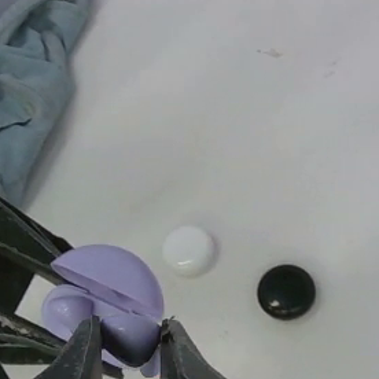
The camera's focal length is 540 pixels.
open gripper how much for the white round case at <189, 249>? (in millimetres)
52 mm
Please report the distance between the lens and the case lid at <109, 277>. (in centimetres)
19.1 cm
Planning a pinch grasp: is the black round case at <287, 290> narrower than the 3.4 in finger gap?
yes
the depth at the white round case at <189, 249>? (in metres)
0.504 m
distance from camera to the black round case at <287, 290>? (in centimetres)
45.1 cm
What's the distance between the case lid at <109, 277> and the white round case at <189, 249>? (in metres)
0.318 m
